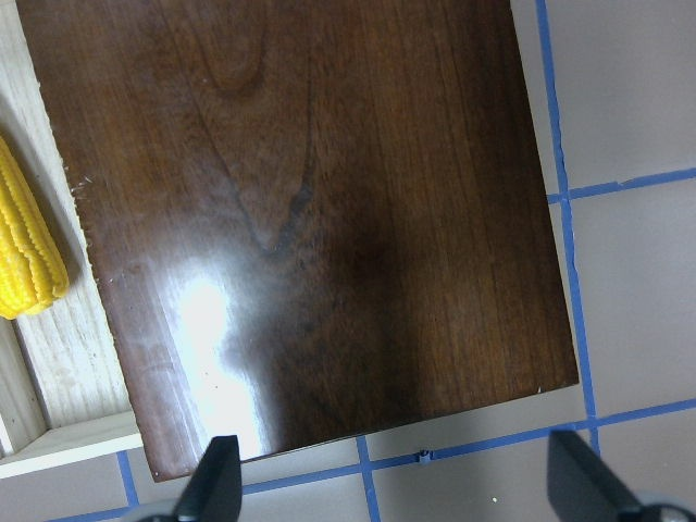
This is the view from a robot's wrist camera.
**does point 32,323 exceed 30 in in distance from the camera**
no

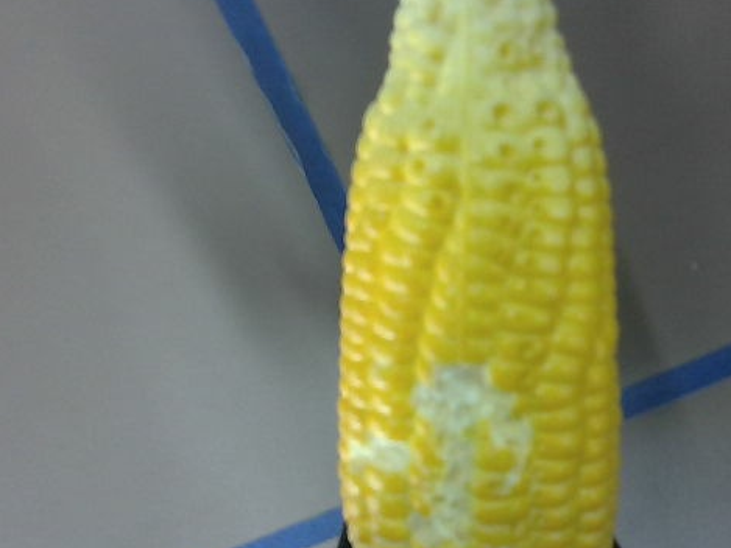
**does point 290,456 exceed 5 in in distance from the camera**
yes

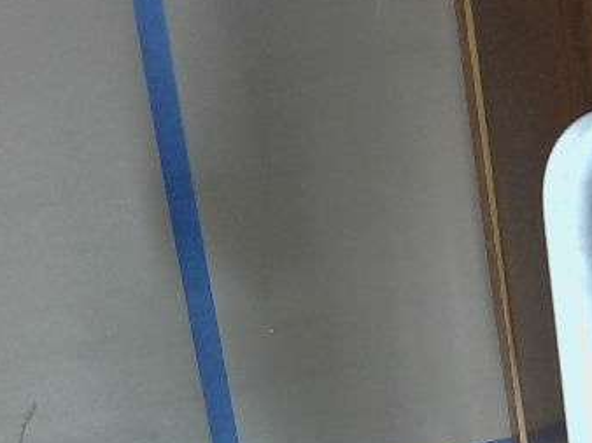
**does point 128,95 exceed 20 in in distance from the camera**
no

